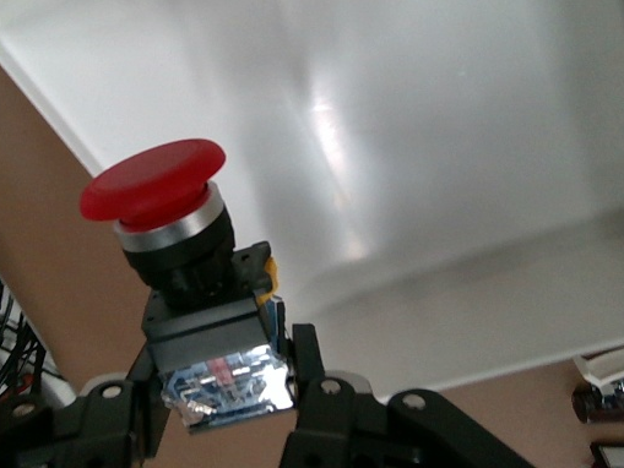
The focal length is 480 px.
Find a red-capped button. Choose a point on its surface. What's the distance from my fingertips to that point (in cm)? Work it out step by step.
Where the fingertips would meet: at (232, 348), depth ≈ 16.4 cm
Red-capped button: at (156, 186), depth ≈ 11.2 cm
Ahead = object depth − fingertip depth = 11.2 − 16.4 = -5.2 cm
Right of the fingertips ≈ -1.5 cm
Down from the fingertips ≈ -5.7 cm
Straight-line distance = √(ahead² + right² + down²) = √((-5.2)² + (-1.5)² + (-5.7)²) = 7.9 cm
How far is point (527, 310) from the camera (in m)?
0.259
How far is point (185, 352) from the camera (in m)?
0.124
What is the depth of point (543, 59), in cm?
21.0
